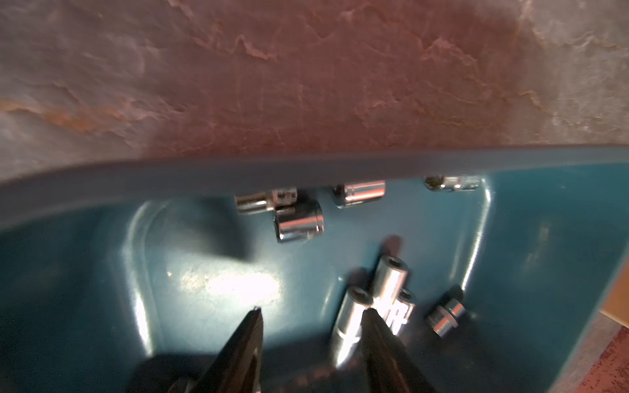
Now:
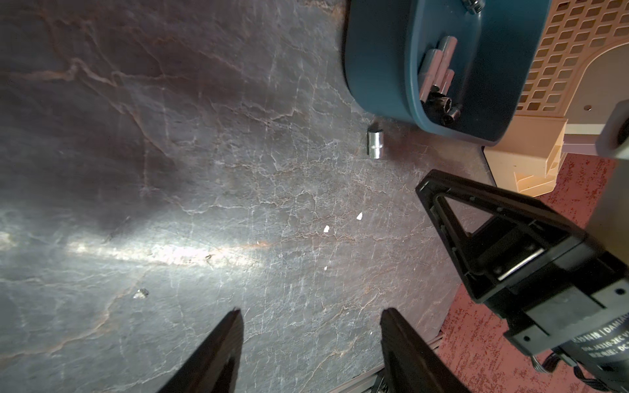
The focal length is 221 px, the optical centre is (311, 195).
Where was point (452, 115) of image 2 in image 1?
[439, 330]
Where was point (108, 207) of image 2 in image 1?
out of view
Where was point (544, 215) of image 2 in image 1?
moved
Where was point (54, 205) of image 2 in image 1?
out of view
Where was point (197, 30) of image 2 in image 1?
out of view
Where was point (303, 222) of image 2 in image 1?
out of view
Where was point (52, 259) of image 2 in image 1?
out of view
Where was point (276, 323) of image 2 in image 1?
out of view
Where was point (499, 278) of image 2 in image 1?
out of view
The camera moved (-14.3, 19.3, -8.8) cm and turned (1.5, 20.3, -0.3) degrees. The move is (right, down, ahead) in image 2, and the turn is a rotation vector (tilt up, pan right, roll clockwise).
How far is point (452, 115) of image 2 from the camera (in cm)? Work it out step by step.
In image 1: (439, 330)
Lens distortion: small, but non-square pixels can throw off triangulation
Estimated depth: about 27.4 cm
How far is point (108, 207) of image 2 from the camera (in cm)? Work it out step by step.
In image 1: out of view, so can't triangulate
Estimated depth: about 10.9 cm
